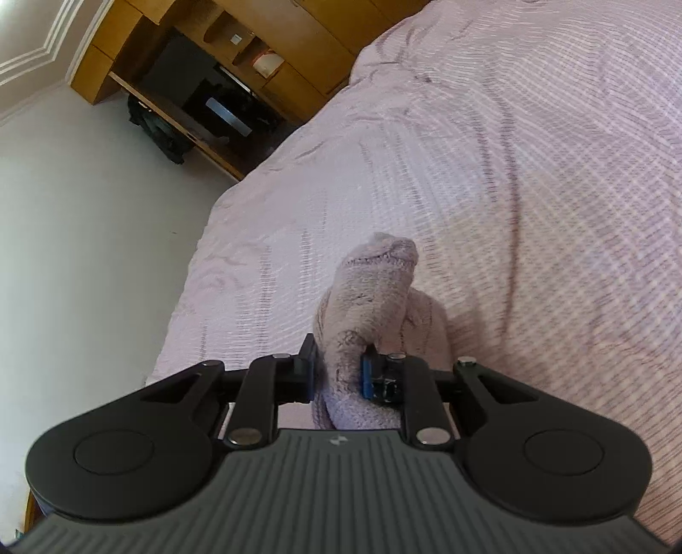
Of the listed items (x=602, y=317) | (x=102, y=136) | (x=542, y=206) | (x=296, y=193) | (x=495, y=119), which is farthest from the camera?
(x=102, y=136)

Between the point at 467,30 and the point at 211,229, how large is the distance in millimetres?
1223

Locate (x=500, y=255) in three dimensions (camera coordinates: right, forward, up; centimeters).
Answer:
(15.6, 28.0, 1.4)

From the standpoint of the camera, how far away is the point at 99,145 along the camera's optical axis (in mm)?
2074

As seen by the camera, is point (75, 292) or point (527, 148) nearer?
point (527, 148)

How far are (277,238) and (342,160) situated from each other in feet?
0.789

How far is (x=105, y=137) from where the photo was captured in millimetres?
2172

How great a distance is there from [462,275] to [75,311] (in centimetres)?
214.7

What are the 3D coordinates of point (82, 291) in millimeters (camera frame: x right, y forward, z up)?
(-1678, 1563, -139)

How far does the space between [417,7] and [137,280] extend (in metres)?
3.024

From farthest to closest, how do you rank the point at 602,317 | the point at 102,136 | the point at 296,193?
the point at 102,136 > the point at 296,193 > the point at 602,317

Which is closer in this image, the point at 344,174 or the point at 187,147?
the point at 344,174

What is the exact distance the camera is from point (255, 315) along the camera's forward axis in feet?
1.887

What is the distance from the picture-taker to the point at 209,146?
8.384ft

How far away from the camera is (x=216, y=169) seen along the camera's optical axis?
338.7 cm

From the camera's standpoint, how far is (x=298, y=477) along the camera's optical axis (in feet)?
0.163

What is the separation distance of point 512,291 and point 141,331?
7.242 feet

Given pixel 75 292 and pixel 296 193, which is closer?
pixel 296 193

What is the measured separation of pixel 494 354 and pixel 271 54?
286.8cm

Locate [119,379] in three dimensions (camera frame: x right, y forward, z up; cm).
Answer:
(-135.7, 153.0, -67.2)

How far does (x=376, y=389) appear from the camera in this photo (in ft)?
0.325

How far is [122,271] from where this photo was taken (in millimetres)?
1891

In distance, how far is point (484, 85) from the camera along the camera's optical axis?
1.375 feet
